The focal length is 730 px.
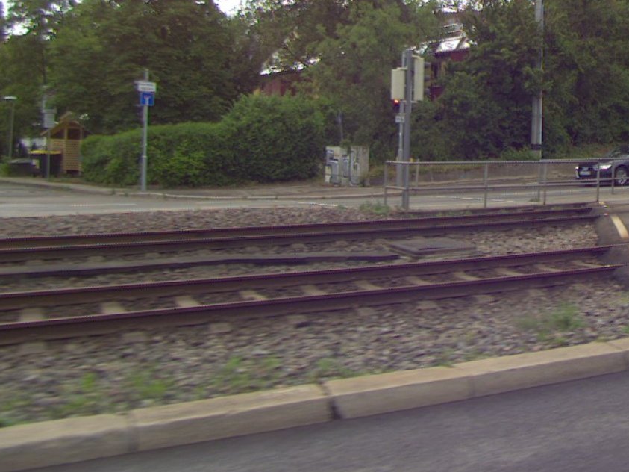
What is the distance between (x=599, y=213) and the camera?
12.2 metres

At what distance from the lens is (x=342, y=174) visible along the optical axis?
27.1 meters

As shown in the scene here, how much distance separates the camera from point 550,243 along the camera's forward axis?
9764mm

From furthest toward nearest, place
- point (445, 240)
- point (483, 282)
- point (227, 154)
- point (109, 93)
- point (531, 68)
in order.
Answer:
1. point (109, 93)
2. point (227, 154)
3. point (531, 68)
4. point (445, 240)
5. point (483, 282)

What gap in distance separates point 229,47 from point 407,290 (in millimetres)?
37710

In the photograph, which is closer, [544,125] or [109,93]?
[544,125]

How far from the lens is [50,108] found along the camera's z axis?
36380 mm

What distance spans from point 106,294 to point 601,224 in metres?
7.46

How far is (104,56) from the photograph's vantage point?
36206mm

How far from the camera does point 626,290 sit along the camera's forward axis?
7.09 meters

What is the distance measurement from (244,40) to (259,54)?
124 cm

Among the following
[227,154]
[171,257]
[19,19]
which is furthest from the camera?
[19,19]

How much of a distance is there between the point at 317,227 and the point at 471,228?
2453 mm

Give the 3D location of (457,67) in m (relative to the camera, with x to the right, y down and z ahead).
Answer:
(5.61, -6.37, 28.30)

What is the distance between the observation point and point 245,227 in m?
12.3

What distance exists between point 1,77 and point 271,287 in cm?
5084

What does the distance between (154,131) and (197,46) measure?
8157 mm

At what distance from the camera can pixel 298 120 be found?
101 feet

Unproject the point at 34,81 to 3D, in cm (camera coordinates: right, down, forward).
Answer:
(-1465, -808, 4287)

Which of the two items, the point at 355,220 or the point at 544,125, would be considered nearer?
the point at 355,220

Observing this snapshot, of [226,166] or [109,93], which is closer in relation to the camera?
[226,166]

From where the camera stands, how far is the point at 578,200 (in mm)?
15728

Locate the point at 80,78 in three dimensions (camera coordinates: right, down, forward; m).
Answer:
(-10.30, -6.92, 35.67)
